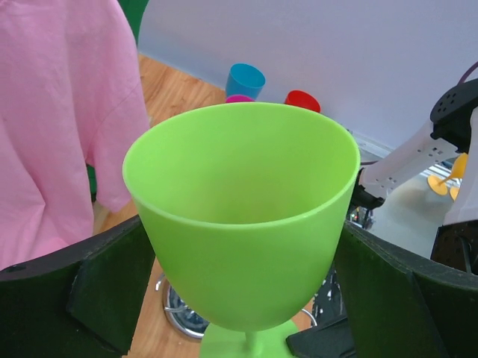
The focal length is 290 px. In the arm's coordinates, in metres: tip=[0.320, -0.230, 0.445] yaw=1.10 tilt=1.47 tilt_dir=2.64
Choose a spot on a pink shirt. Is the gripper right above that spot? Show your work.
Pink shirt: at (73, 111)
Where the gripper would land: (173, 326)
Gap right in the picture ≈ -0.148 m
Gap up in the picture ≈ 0.148 m
Picture right, in the arm's axes = (cos(yaw), sin(yaw)) = (cos(1.10), sin(1.10)) = (0.454, 0.891)
Picture up, in the arm's axes = (-sin(yaw), cos(yaw)) = (-0.891, 0.454)
Move = gap right × picture right + gap up × picture up = -0.148 × (0.454, 0.891) + 0.148 × (-0.891, 0.454) = (-0.199, -0.065) m
New position = tip + move = (0.320, -0.230) + (-0.199, -0.065) = (0.121, -0.295) m
Distance to move = √((-0.199)² + (-0.065)²) = 0.209 m
Lined up (within 0.02 m)? 0.209 ≥ 0.02, so no
